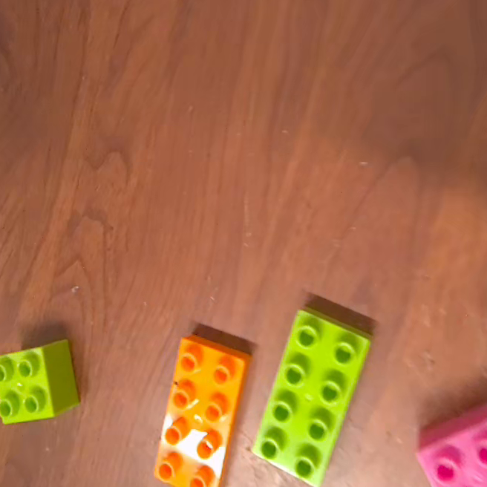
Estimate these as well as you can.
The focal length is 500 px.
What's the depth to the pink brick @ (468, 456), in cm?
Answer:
about 18.3 centimeters
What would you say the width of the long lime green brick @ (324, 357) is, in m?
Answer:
about 0.032 meters
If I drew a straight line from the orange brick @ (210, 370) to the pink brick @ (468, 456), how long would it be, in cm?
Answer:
about 11.0 centimeters
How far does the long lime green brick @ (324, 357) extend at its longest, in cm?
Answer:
about 6.4 centimeters
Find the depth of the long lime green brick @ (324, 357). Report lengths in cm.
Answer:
about 20.8 centimeters
